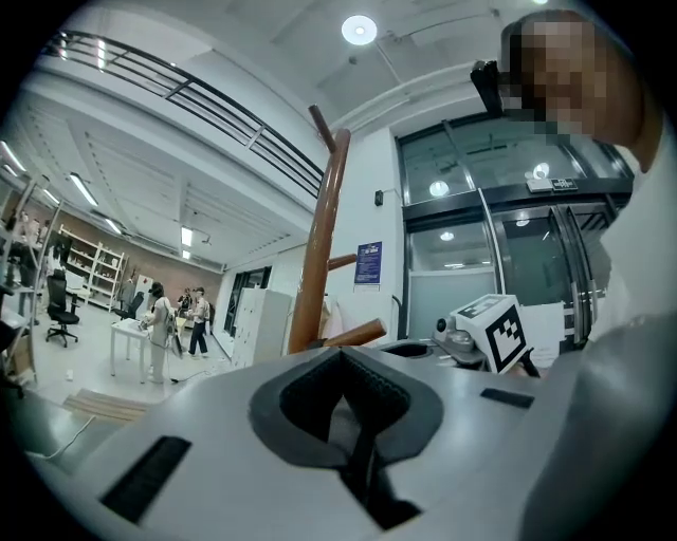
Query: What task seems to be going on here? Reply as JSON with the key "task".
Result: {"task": "using a gripper near a brown wooden stand with pegs, possibly to hang something on it or take something off"}
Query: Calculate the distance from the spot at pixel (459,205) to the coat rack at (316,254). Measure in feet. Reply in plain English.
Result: The spot at pixel (459,205) and the coat rack at (316,254) are 6.5ft apart.
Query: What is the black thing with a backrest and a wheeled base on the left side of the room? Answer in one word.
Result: Chair
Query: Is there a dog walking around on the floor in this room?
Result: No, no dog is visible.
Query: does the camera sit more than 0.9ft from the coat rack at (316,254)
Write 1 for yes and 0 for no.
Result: 0
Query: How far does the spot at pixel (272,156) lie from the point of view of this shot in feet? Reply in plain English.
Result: Judging by eye, the spot at pixel (272,156) is 6.3ft from the camera.
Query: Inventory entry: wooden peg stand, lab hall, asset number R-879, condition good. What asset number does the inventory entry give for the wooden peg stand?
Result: The asset number given for the wooden peg stand is R-879.
